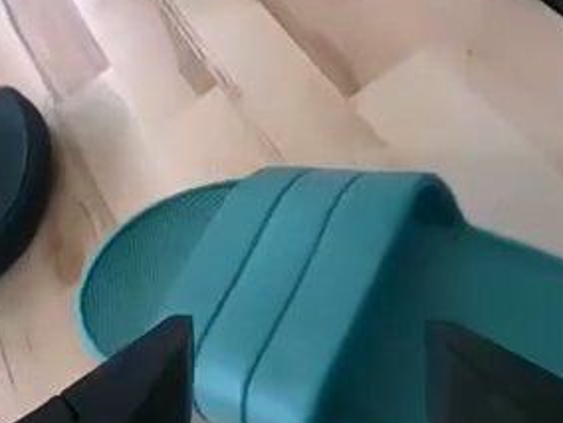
For this image, determine the depth of pixel column 498, row 128. Report lengths in cm.

About 27.5 centimeters

Which is further into the scene, pixel column 399, row 173 or pixel column 131, row 300?

Pixel column 131, row 300

Of pixel column 36, row 378 and pixel column 536, row 372, which is a longer way from the camera?

Pixel column 36, row 378

Where along the depth axis is pixel column 441, row 231, counting from the camera in cm?

About 22.3 centimeters

dist pixel column 498, row 128 to pixel column 536, row 372 in cm?

About 20.8 centimeters

What's the as-the-crow-flies distance from pixel column 441, row 231 to pixel column 399, row 173 in cm?

About 2.5 centimeters

How far is pixel column 28, row 211 from me, looking through this camera in cm?

About 32.2 centimeters

Between pixel column 28, row 211 and pixel column 131, row 300, how far is it in cm?

About 9.9 centimeters

